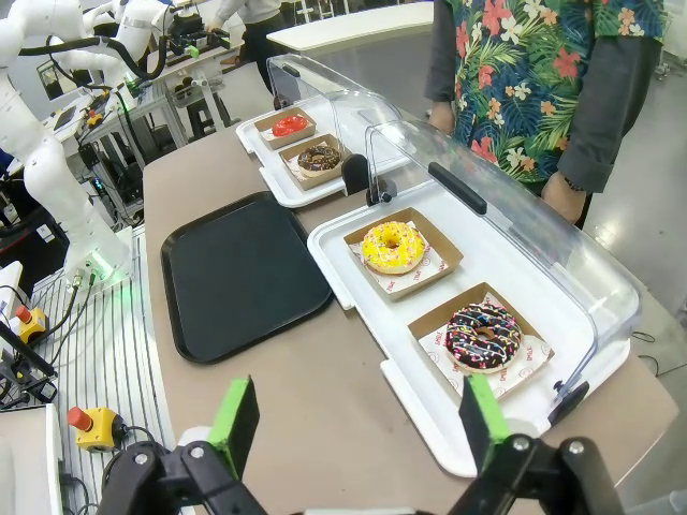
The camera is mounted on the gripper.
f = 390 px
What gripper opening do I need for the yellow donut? 3.6 inches
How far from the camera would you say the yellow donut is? 22.9 inches
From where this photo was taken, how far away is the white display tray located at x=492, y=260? 21.9 inches
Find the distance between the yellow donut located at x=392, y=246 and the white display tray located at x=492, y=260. 6.1 inches
